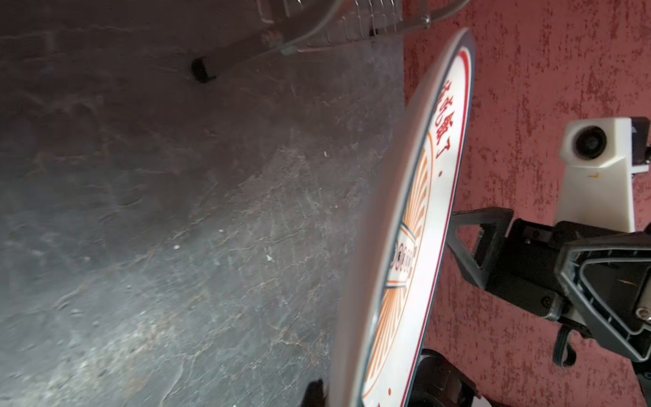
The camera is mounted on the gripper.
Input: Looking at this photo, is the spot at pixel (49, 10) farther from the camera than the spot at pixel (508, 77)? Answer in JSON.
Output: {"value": false}
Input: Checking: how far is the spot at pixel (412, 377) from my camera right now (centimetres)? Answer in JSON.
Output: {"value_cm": 19}
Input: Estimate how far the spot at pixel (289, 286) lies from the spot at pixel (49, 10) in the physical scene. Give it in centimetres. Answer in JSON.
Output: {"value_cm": 26}
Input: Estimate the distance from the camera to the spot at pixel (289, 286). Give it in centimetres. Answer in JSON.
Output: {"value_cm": 33}
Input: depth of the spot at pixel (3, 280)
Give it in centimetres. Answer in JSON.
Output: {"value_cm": 15}
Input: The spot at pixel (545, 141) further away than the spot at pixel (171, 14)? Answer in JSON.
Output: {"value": true}
